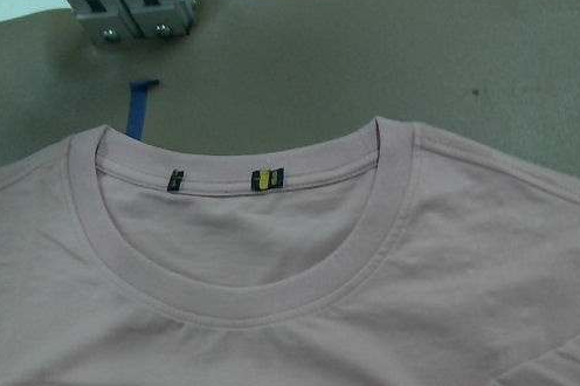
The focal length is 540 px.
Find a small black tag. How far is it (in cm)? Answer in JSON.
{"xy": [264, 180], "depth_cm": 27.9}
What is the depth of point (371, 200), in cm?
26.6
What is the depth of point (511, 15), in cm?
28.5
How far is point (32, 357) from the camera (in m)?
0.27
